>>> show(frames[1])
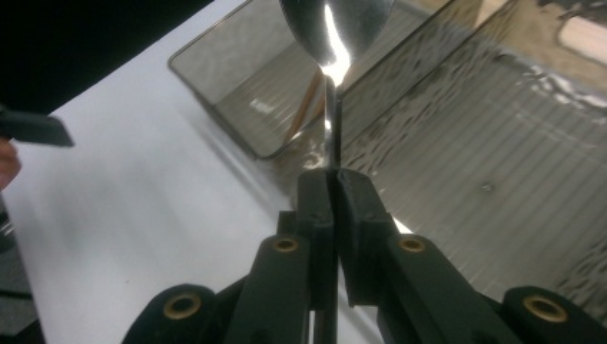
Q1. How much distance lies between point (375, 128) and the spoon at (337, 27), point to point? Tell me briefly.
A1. Point (375, 128) and the spoon at (337, 27) are 5.7 in apart.

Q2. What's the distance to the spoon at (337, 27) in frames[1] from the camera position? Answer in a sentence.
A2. Measured from the camera, the spoon at (337, 27) in frames[1] is 3.2 in away.

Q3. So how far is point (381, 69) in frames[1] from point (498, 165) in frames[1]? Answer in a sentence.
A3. Point (498, 165) in frames[1] lies at a distance from point (381, 69) in frames[1] of about 5.0 in.

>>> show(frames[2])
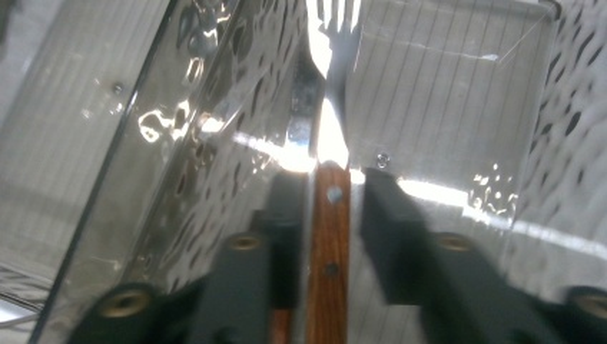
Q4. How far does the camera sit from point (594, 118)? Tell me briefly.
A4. Along the camera's viewing axis, point (594, 118) is 5.0 in out.

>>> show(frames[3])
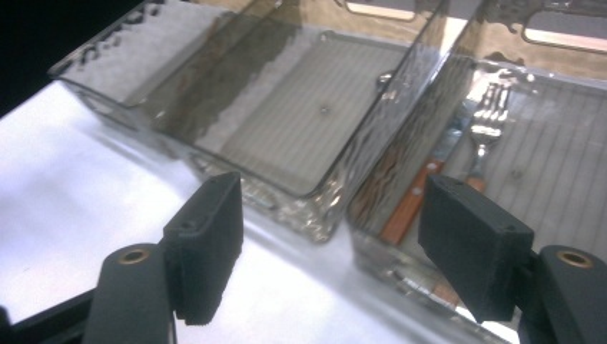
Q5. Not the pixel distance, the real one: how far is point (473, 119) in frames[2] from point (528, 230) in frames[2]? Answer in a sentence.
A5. Measured in 3D, the distance from point (473, 119) in frames[2] to point (528, 230) in frames[2] is 2.6 in.

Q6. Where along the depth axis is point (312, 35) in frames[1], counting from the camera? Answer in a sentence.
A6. The distance from the camera to point (312, 35) in frames[1] is 3.3 in.

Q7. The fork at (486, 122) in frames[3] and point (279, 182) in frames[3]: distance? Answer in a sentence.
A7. A string stretched from the fork at (486, 122) in frames[3] to point (279, 182) in frames[3] would measure 7.6 in.

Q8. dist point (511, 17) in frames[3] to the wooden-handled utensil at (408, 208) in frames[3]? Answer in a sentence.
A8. The wooden-handled utensil at (408, 208) in frames[3] lies at a distance from point (511, 17) in frames[3] of about 7.9 in.

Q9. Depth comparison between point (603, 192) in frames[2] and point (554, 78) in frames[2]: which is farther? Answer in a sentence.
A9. As for point (603, 192) in frames[2] and point (554, 78) in frames[2], the farther away is point (554, 78) in frames[2].

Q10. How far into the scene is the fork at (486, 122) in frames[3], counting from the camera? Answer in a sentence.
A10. The fork at (486, 122) in frames[3] is at a depth of 11.0 in.

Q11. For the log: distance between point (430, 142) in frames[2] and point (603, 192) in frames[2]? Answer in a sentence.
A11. The straight-line distance between point (430, 142) in frames[2] and point (603, 192) in frames[2] is 3.2 in.

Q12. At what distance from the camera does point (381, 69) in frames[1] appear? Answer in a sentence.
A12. As far as I can tell, point (381, 69) in frames[1] is 9.3 in from the camera.

